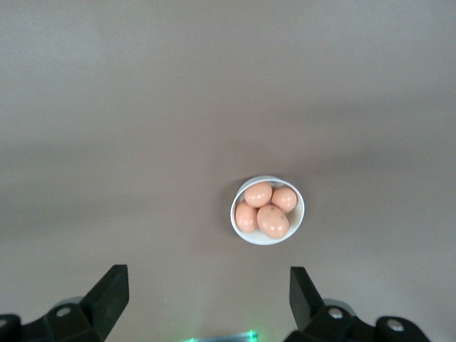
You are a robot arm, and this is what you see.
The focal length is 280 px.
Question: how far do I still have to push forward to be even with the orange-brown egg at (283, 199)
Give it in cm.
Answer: 26.6cm along the approach axis.

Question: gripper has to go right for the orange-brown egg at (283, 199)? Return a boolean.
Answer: true

